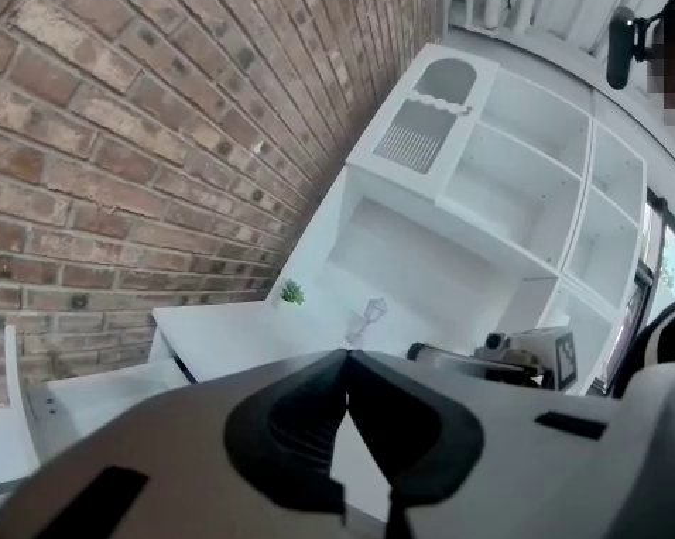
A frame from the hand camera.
Q1. Find the distance between pixel (x=479, y=298) and pixel (x=431, y=72).
[A] 0.855 m [B] 1.346 m
A1. A

Q2. How far are pixel (x=410, y=191) and pixel (x=444, y=179) from each other?
[A] 0.099 m [B] 0.055 m
A2. A

Q3. How far off is pixel (x=479, y=298) from whoever took this picture?
[A] 5.160 m [B] 1.389 m [C] 2.678 m [D] 0.721 m
A3. D

Q4. Tell which is farther away: pixel (x=431, y=72) or pixel (x=202, y=109).
[A] pixel (x=431, y=72) [B] pixel (x=202, y=109)
A4. A

